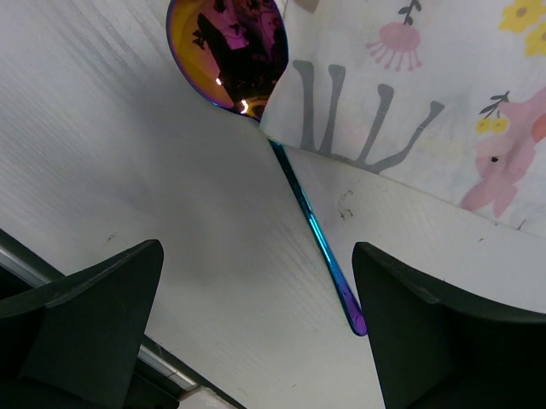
Robot, how far forward along the gripper's axis is the iridescent spoon @ (311, 223) from your fingertips? ~21 mm
what's the side-to-side gap from the fingers to the iridescent spoon @ (311, 223) 27 mm to the right
